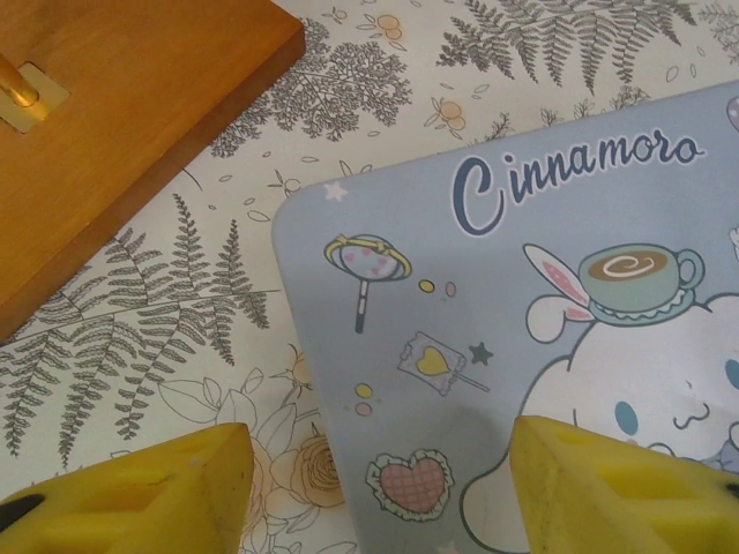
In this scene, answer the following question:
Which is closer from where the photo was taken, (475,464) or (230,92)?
(475,464)

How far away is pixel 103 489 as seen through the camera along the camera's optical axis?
69 mm

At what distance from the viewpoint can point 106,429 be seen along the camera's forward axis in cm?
16.7

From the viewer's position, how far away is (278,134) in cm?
20.8

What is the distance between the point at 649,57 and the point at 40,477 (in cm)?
34.3

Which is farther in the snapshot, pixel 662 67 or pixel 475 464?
pixel 662 67

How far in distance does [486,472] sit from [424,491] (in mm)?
15

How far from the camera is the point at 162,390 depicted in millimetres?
173

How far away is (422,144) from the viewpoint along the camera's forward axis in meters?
0.214

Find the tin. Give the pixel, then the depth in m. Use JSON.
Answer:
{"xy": [520, 335], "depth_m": 0.111}

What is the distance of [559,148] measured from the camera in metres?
0.127

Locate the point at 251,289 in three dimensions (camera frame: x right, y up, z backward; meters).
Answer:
(-0.051, -0.005, -0.187)

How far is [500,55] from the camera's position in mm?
234

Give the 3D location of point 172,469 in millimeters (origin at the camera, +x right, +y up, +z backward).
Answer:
(-32, -31, -72)

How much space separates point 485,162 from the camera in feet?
0.403

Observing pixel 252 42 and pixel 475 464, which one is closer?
pixel 475 464

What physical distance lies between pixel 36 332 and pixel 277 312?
0.306 feet

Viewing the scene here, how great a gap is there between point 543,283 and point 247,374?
0.386ft
